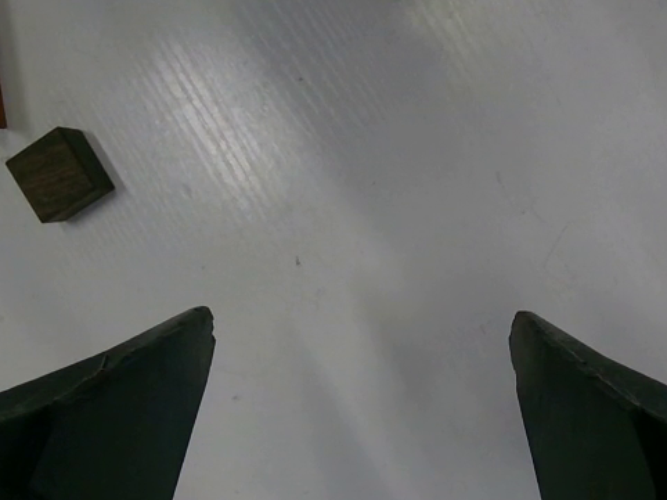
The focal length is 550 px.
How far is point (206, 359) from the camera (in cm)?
14.6
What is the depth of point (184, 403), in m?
0.13
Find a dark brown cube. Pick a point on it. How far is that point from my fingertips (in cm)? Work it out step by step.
Where the fingertips would meet: pixel (359, 322), depth ~ 14.9 cm
Dark brown cube: pixel (58, 173), depth ~ 22.2 cm
Ahead = object depth - fingertip depth = 22.2 - 14.9 = 7.3 cm
Right of the fingertips ~ -12.7 cm
Down from the fingertips ~ -5.2 cm
Straight-line distance = sqrt(ahead**2 + right**2 + down**2) = sqrt(7.3**2 + (-12.7)**2 + (-5.2)**2) = 15.5 cm
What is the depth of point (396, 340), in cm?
23.2
